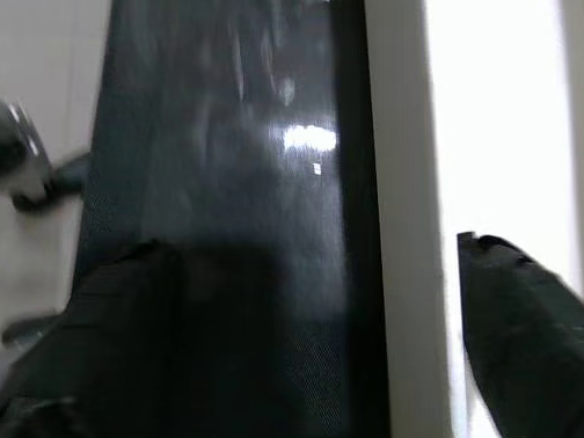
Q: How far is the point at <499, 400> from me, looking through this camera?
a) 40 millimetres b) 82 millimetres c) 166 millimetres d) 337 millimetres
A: b
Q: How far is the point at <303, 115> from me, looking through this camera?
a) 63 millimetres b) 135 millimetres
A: b
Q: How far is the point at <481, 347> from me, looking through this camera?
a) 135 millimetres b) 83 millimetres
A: b
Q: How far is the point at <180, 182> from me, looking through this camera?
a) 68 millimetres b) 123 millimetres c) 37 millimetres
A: b
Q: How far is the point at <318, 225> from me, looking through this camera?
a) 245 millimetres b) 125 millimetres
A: b
